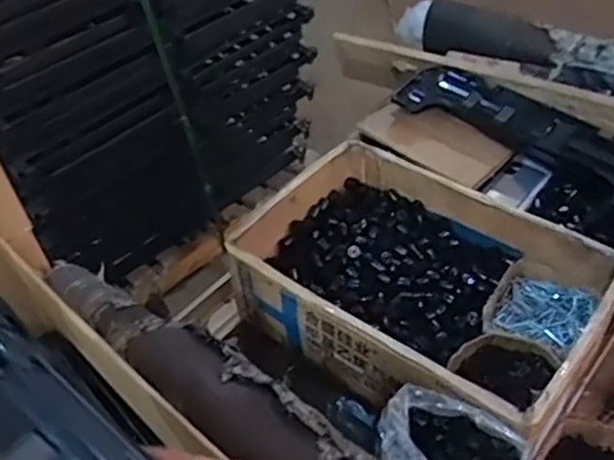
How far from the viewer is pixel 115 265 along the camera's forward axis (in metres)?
2.069

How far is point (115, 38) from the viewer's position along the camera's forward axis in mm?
1558

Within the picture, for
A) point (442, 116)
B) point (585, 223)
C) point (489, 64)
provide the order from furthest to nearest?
1. point (489, 64)
2. point (442, 116)
3. point (585, 223)

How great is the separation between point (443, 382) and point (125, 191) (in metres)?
1.546

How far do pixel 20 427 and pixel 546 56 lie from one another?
1416mm

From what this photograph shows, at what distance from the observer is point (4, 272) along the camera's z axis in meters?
0.966

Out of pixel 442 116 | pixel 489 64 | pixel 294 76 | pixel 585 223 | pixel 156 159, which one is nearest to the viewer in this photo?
pixel 585 223

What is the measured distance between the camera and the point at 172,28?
1687 mm

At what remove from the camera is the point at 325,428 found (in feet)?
2.542

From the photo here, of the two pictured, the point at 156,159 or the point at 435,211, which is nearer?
the point at 435,211

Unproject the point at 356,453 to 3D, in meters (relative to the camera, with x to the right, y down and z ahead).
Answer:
(0.058, 0.262, 0.761)

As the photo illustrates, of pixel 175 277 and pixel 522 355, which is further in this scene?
pixel 175 277

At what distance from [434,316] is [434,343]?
51 millimetres

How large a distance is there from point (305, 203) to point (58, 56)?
74.9 cm

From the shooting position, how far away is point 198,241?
211.2cm

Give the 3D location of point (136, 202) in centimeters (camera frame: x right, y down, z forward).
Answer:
(-56.3, -9.1, 212.9)

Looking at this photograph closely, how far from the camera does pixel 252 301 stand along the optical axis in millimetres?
1059

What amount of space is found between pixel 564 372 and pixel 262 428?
38.5 cm

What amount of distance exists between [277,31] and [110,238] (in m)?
0.909

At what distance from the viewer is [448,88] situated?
133.6cm

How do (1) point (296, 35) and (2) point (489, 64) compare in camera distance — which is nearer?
(2) point (489, 64)

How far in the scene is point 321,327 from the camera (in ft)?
3.108

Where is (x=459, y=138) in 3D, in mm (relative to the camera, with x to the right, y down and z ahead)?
(306, -184, 1300)
